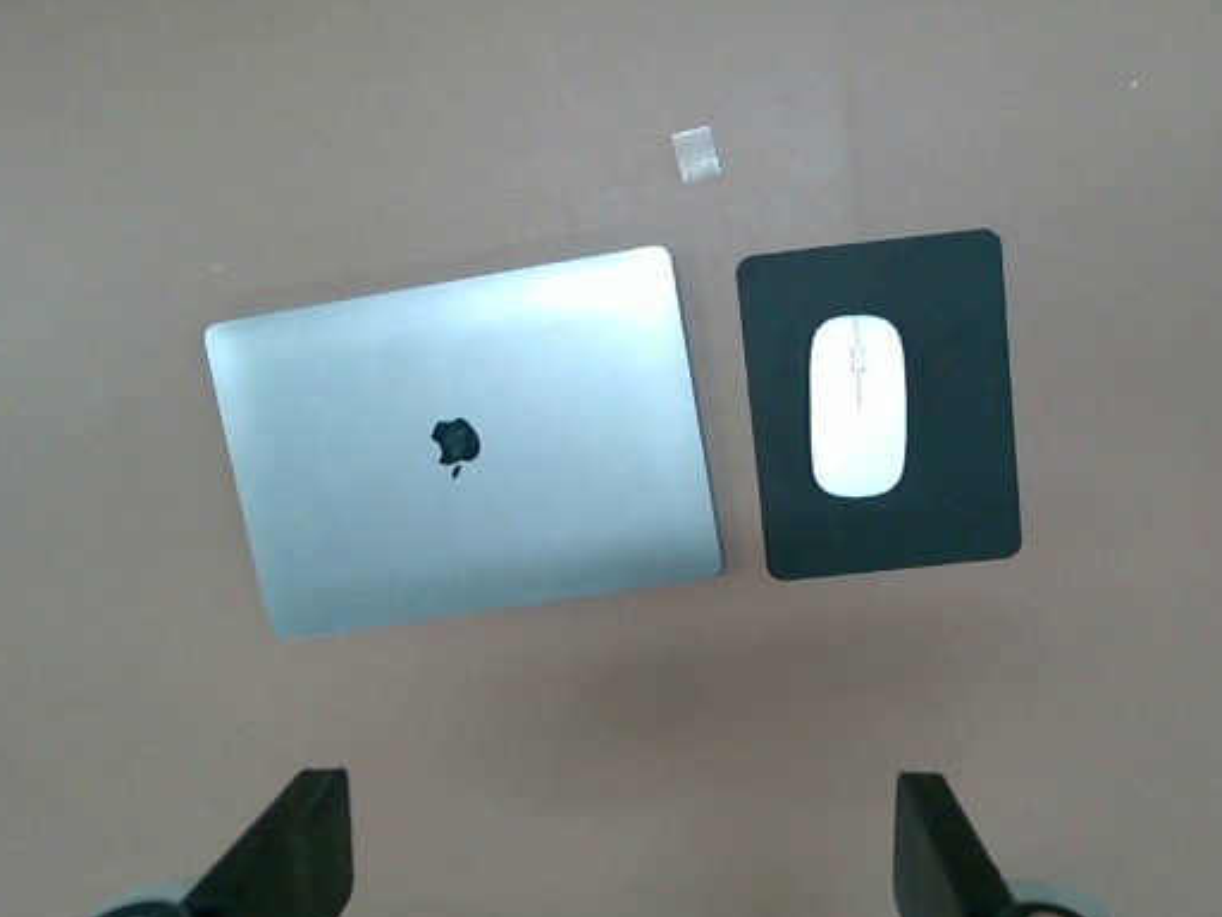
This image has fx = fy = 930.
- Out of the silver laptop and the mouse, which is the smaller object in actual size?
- the mouse
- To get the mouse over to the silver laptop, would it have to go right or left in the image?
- left
